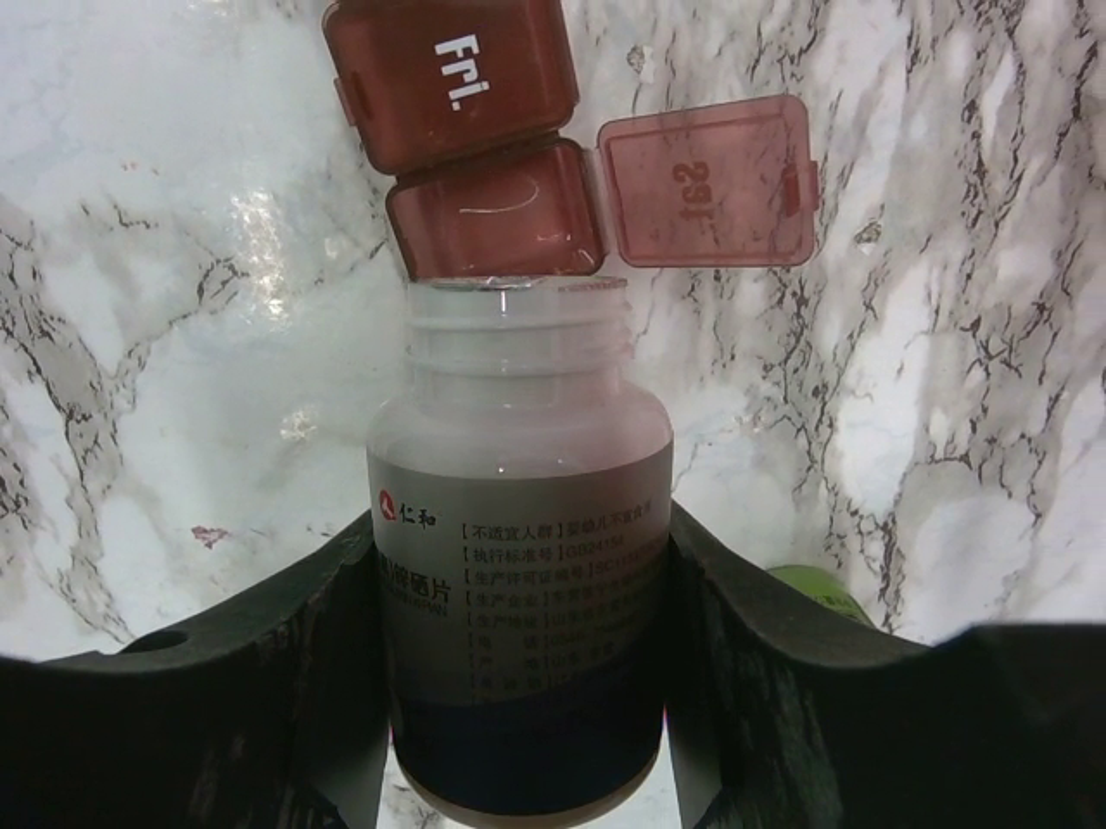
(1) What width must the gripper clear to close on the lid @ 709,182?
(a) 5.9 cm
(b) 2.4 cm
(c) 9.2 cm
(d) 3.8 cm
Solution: d
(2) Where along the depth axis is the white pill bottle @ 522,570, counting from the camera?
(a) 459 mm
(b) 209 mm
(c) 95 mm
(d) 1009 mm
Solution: c
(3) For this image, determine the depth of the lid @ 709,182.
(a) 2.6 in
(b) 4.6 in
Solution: b
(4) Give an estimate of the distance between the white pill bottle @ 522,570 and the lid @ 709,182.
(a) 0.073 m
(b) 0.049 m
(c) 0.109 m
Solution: a
